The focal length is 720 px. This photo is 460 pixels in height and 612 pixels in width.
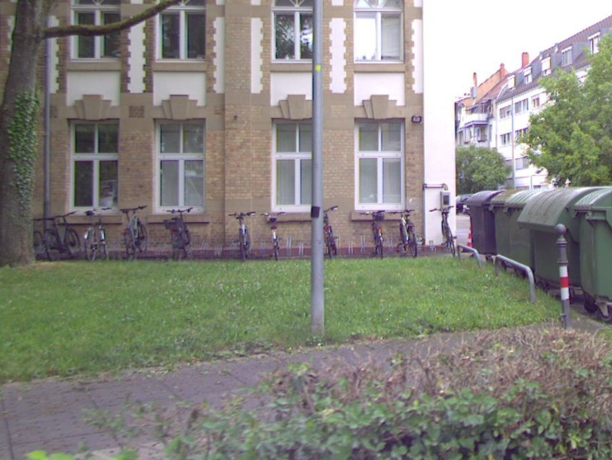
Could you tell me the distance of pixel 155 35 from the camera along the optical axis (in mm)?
18405

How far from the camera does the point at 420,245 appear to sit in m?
17.9

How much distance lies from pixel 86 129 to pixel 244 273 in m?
9.72

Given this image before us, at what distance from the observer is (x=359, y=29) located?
18594 mm

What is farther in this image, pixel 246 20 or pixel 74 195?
pixel 74 195

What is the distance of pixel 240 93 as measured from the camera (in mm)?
18066

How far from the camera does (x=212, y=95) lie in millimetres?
18190

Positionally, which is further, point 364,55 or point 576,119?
point 576,119

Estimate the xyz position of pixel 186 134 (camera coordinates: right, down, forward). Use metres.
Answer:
(-3.03, -2.39, 19.00)

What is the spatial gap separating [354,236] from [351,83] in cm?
371

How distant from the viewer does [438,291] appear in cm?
914

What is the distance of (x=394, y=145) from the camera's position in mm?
18768

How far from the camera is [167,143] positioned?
19.1 metres

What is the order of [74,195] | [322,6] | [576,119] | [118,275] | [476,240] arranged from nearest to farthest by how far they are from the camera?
1. [322,6]
2. [118,275]
3. [476,240]
4. [74,195]
5. [576,119]

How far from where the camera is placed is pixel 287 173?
18.9 m

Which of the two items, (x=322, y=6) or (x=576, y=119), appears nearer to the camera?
(x=322, y=6)

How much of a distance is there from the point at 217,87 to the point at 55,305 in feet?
34.2

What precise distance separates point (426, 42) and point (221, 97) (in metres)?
5.30

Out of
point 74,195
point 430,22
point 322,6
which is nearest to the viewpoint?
point 322,6

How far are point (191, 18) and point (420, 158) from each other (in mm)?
9036

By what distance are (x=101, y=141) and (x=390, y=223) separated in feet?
31.1

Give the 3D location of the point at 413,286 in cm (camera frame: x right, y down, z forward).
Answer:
(145, 71, 960)

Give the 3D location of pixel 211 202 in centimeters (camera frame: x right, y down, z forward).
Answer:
(-229, -68, 1830)
